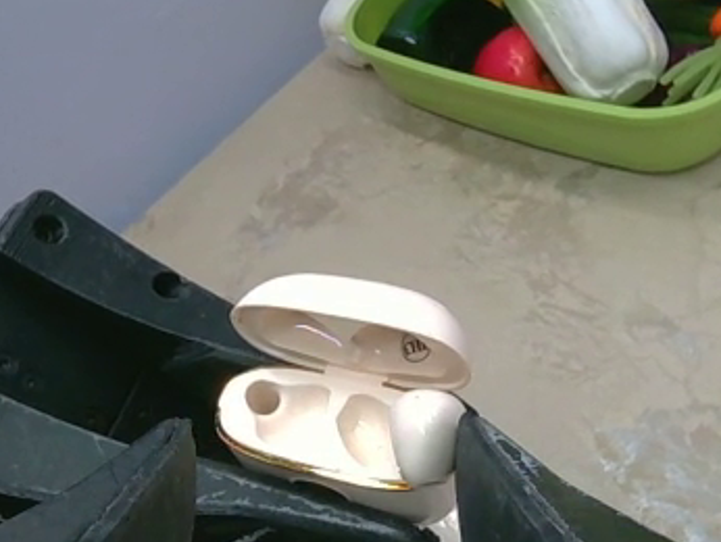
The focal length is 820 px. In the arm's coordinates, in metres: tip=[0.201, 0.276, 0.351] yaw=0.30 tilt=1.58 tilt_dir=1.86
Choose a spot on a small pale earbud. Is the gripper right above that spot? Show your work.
Small pale earbud: pixel (426, 415)
Going straight down, the gripper lands at: (355, 479)
Error right in the picture ≈ 0.018 m
Error up in the picture ≈ 0.005 m
Picture right, in the arm's axes = (cos(yaw), sin(yaw)) = (cos(0.30), sin(0.30)) = (0.955, 0.296)
Picture up, in the arm's axes = (-sin(yaw), cos(yaw)) = (-0.296, 0.955)
Move = error right × picture right + error up × picture up = 0.018 × (0.955, 0.296) + 0.005 × (-0.296, 0.955) = (0.016, 0.010) m
New position = tip + move = (0.201, 0.276) + (0.016, 0.010) = (0.217, 0.286) m
Length of the move = √(0.016² + 0.010²) = 0.019 m
Lined up (within 0.02 m)? 0.019 < 0.02, so yes
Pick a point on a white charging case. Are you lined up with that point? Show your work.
White charging case: pixel (361, 342)
Going straight down, the gripper lands at: (355, 479)
Error right in the picture ≈ 0.006 m
Error up in the picture ≈ 0.025 m
Picture right, in the arm's axes = (cos(yaw), sin(yaw)) = (cos(0.30), sin(0.30)) = (0.955, 0.296)
Picture up, in the arm's axes = (-sin(yaw), cos(yaw)) = (-0.296, 0.955)
Move = error right × picture right + error up × picture up = 0.006 × (0.955, 0.296) + 0.025 × (-0.296, 0.955) = (-0.002, 0.026) m
New position = tip + move = (0.201, 0.276) + (-0.002, 0.026) = (0.199, 0.302) m
Length of the move = √((-0.002)² + 0.026²) = 0.026 m
Lined up (within 0.02 m)? 0.026 ≥ 0.02, so no
